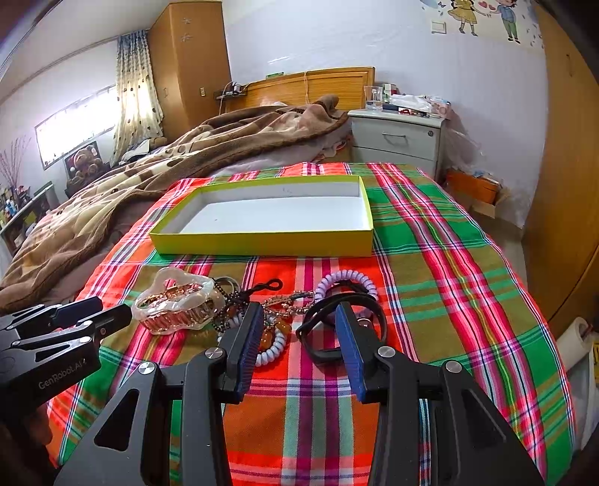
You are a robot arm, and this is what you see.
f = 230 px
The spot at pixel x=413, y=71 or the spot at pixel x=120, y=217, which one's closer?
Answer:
spot at pixel x=120, y=217
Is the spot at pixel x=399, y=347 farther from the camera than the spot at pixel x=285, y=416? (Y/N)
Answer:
Y
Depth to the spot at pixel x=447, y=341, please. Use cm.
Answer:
14.4
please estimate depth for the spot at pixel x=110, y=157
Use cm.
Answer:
163.6
